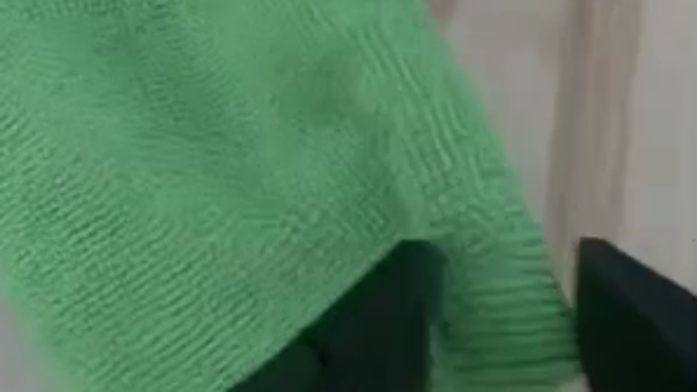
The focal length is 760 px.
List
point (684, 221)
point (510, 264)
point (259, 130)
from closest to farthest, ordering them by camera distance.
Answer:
point (510, 264) < point (259, 130) < point (684, 221)

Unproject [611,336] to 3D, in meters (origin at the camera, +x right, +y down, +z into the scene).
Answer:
(0.031, 0.016, 0.086)

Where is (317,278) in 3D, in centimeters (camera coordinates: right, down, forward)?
(-0.5, 1.4, 13.7)

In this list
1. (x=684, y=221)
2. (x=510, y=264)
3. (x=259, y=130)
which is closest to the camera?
(x=510, y=264)

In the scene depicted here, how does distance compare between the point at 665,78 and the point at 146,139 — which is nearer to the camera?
the point at 146,139

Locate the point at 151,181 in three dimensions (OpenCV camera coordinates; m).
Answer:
(-0.037, -0.003, 0.149)

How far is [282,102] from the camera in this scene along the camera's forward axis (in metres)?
0.142

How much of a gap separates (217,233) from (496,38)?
10.7 cm

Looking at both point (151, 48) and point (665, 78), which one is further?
point (665, 78)

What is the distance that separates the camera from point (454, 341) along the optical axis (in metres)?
0.112

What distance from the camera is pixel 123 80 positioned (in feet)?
0.508

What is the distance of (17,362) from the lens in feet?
0.549

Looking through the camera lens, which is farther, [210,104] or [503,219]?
[210,104]

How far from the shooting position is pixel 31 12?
0.159 m

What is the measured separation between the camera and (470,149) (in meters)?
0.114

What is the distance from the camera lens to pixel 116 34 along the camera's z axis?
0.158m

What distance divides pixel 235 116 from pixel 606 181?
4.16 inches

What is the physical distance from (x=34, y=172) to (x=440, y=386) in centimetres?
9.0

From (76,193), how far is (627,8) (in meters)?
0.164

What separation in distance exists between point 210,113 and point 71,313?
4.5 cm

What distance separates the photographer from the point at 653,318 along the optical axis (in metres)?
0.076

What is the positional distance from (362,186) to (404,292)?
1.84 inches

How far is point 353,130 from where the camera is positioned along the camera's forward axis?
13.2 centimetres
